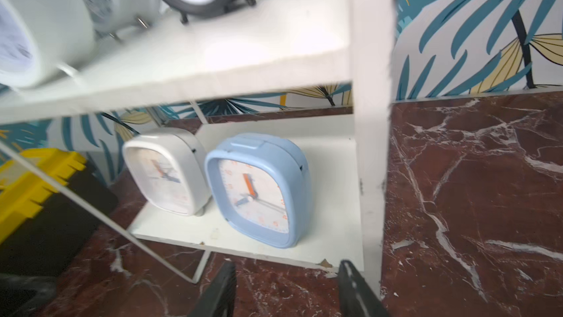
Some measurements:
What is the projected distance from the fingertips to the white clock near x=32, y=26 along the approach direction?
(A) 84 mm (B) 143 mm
(A) 84 mm
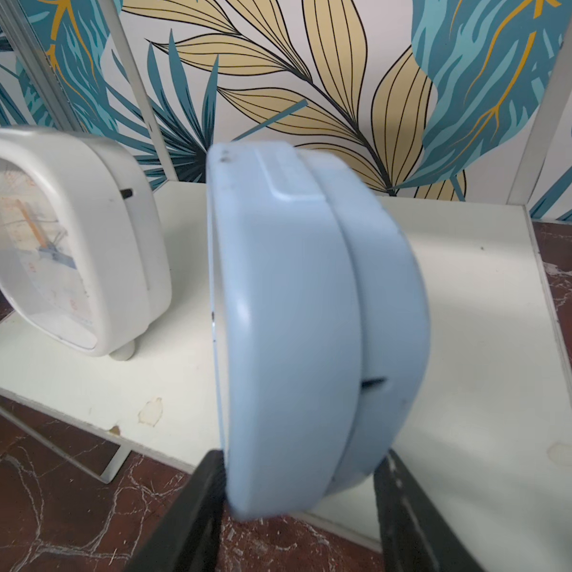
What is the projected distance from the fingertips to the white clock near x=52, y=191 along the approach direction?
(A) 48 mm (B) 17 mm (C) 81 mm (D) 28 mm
(A) 48 mm
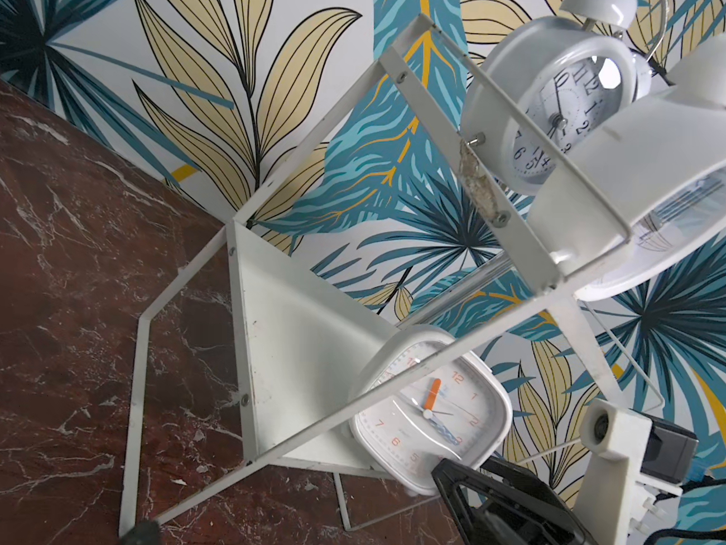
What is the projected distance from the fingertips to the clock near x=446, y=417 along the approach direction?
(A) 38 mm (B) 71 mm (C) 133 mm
(C) 133 mm
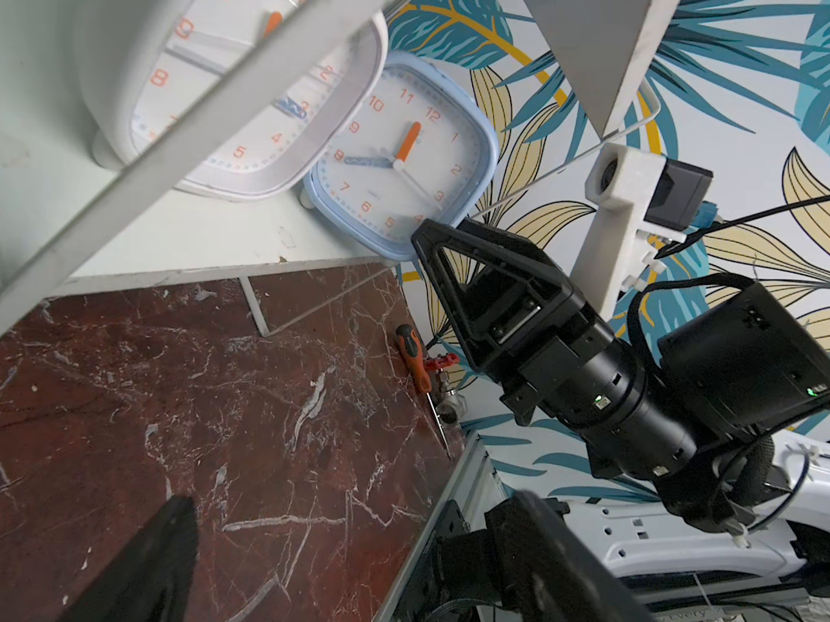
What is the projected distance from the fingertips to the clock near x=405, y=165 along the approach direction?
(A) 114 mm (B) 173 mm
(B) 173 mm
